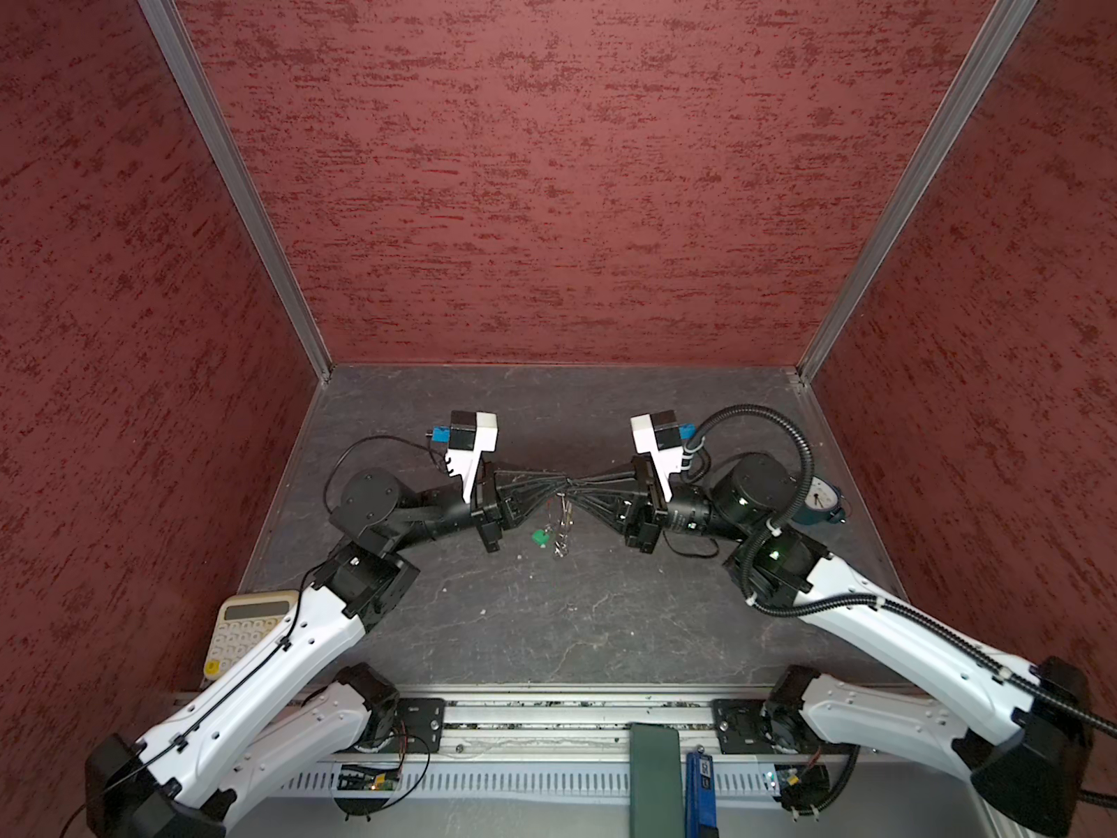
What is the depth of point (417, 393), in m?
1.191
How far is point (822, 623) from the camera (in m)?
0.517
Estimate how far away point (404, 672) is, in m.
0.808
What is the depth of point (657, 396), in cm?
118.6
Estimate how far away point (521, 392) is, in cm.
119.2
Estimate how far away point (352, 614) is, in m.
0.492
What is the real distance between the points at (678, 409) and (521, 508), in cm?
70.2
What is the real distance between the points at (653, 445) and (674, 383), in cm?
74.0
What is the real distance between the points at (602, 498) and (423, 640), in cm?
46.0
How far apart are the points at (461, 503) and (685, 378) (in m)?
0.837
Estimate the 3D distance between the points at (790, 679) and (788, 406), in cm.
66.3
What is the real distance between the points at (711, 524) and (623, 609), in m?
0.391
